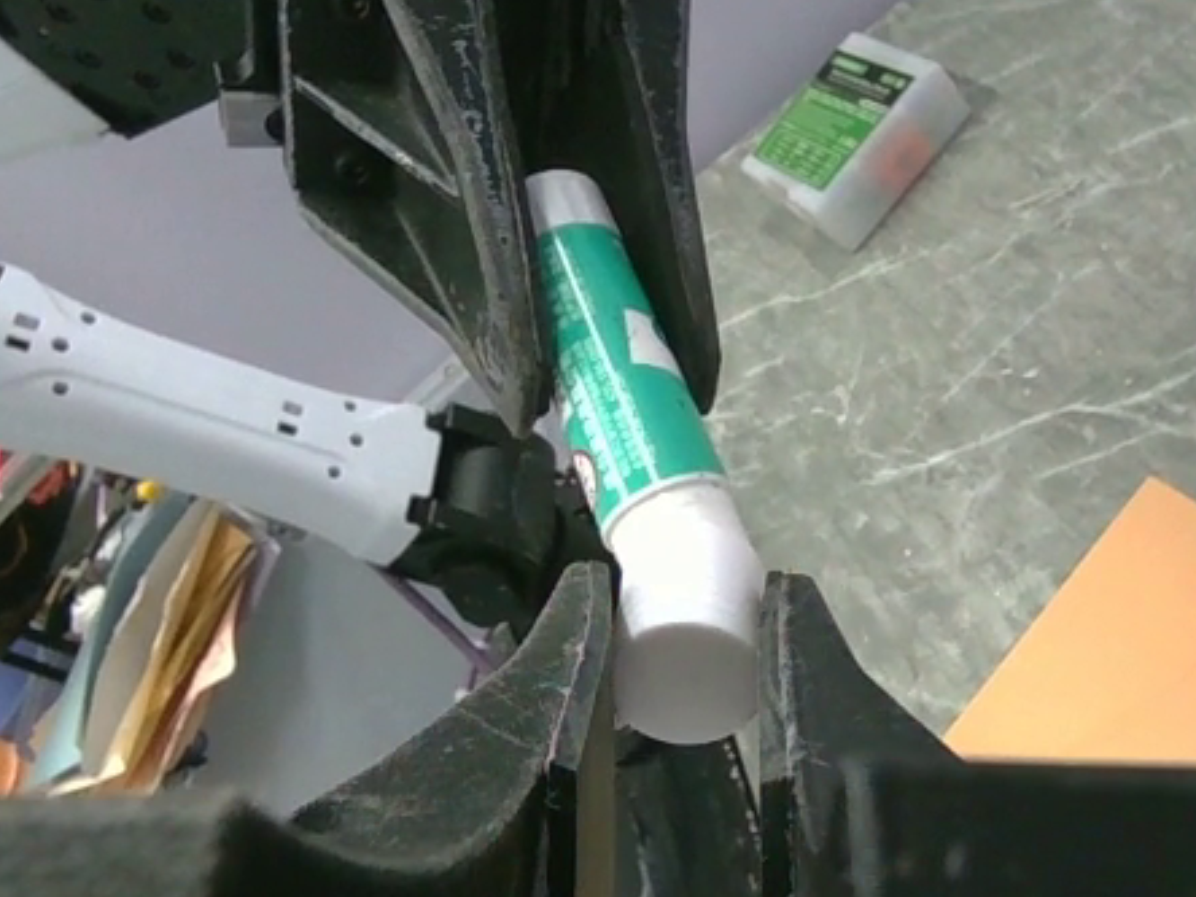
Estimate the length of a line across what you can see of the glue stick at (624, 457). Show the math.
Actual span ≈ 1.9 cm
Opposite edges: (576, 466), (708, 442)
Span in pixels = √((708 - 576)² + (466 - 442)²) = 134 px
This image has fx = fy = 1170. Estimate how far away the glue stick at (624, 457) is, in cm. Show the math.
Distance from the camera = focal length × actual span / span in pixels = 1170 × 1.9 / 134 = 16.6 cm
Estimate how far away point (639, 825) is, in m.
0.57
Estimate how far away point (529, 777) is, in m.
0.08
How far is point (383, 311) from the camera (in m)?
0.83
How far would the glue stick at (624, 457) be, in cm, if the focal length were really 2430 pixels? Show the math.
Distance from the camera = focal length × actual span / span in pixels = 2430 × 1.9 / 134 = 34.5 cm
